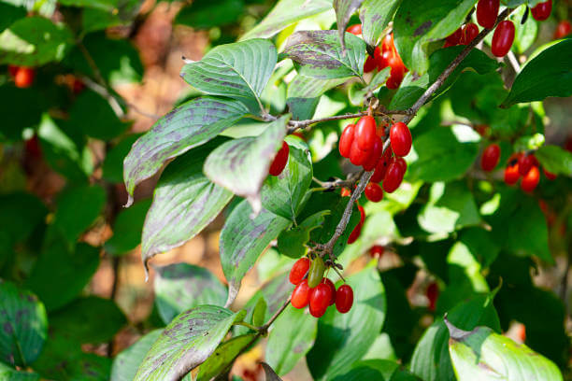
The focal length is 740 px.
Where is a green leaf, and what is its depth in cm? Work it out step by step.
Location: (182, 204)
Opposite edges: (146, 261), (220, 140)
Span in the image = sqrt((220 - 146)**2 + (261 - 140)**2) = 142 px
Actual span ~ 5.7 cm
Distance from the camera = focal length * actual span / span in the image = 740 * 5.7 / 142 = 29.7 cm
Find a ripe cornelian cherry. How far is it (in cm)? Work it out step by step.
Location: (503, 38)
Opposite edges: (497, 56), (507, 20)
Span in the image = sqrt((507 - 497)**2 + (56 - 20)**2) = 37 px
Actual span ~ 1.6 cm
Distance from the camera = focal length * actual span / span in the image = 740 * 1.6 / 37 = 32.0 cm
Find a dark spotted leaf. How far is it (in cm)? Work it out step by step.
Location: (178, 135)
Opposite edges: (123, 173), (235, 101)
Span in the image = sqrt((235 - 123)**2 + (173 - 101)**2) = 133 px
Actual span ~ 5.2 cm
Distance from the camera = focal length * actual span / span in the image = 740 * 5.2 / 133 = 28.9 cm
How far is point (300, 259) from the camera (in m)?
0.317
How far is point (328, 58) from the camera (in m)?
0.314
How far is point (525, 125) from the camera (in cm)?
41.5
